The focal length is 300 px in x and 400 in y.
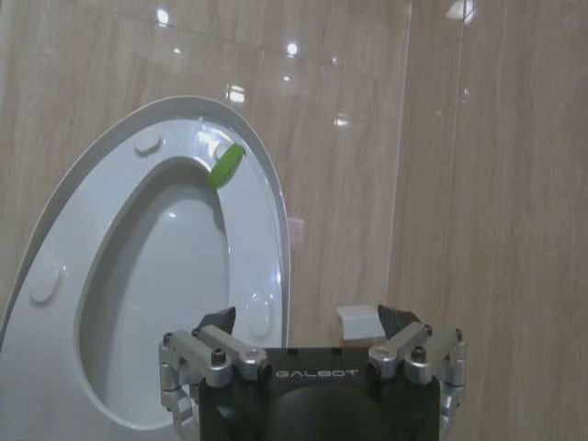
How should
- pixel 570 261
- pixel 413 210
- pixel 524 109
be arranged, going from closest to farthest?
pixel 570 261 → pixel 524 109 → pixel 413 210

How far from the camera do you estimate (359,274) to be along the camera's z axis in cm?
78.6

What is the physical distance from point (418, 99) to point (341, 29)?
258 millimetres

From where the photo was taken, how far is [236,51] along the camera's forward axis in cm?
78.3

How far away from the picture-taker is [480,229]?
0.47m

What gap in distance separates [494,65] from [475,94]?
48 mm

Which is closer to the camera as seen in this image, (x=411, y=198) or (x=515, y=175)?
(x=515, y=175)

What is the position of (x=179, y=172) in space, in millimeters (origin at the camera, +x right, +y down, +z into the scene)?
(-202, -76, 502)

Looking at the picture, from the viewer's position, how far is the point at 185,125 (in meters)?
0.50

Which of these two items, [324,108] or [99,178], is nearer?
[99,178]

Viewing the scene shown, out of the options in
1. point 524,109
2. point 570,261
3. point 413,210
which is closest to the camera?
point 570,261

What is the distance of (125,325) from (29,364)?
114 millimetres

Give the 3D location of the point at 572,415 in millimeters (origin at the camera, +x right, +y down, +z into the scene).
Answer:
(283, 141, 305)

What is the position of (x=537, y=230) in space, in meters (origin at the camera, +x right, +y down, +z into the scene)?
(0.300, -0.002, 0.369)

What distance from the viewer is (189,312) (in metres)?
0.48

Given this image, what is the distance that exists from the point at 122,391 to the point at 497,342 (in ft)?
1.82

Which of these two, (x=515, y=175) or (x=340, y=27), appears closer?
(x=515, y=175)

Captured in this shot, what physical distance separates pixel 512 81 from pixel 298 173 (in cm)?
48.1

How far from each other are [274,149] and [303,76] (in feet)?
0.56

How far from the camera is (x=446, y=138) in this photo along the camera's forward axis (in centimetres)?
59.9

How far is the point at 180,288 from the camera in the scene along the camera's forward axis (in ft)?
1.61

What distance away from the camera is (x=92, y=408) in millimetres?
382

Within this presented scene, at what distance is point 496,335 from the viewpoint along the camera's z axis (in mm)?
414
